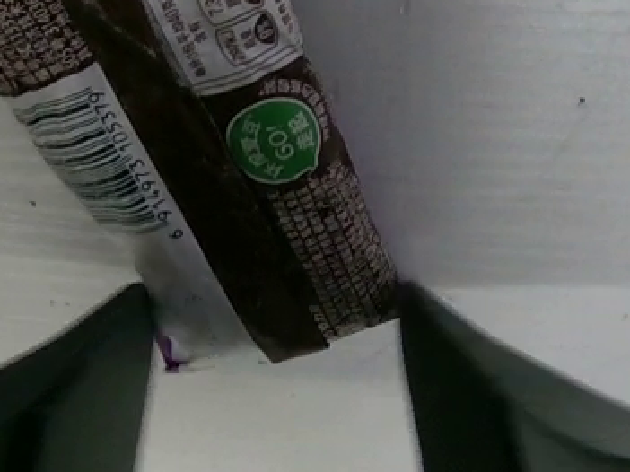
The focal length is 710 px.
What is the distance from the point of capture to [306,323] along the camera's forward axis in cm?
14.2

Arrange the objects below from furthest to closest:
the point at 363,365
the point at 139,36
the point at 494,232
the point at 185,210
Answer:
1. the point at 363,365
2. the point at 494,232
3. the point at 185,210
4. the point at 139,36

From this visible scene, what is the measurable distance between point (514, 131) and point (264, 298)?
56 mm

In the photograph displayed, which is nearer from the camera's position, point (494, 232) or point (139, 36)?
point (139, 36)

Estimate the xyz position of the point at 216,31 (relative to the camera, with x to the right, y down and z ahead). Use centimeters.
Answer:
(-1.5, -3.0, 10.3)

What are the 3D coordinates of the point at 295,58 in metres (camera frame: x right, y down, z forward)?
(-0.003, -0.028, 0.108)

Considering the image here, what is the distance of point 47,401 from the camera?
83 millimetres

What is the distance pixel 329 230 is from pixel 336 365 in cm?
5.8

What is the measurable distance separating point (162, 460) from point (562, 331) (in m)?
0.118

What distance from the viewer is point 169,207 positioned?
0.395 feet

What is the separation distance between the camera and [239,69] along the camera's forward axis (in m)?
0.106

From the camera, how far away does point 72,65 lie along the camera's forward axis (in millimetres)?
102

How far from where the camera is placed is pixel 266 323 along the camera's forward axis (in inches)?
5.59

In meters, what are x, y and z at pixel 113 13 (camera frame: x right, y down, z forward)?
(-0.029, -0.032, 0.098)

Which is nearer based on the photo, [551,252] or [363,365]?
[551,252]

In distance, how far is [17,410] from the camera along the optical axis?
0.078 meters

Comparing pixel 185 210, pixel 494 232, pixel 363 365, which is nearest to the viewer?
pixel 185 210

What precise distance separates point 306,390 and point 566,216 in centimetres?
7.9

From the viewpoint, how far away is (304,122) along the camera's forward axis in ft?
0.372

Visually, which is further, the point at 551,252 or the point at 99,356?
the point at 551,252

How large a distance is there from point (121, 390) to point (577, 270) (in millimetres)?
96

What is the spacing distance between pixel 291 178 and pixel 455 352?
0.039 meters

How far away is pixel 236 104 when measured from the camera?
0.359ft
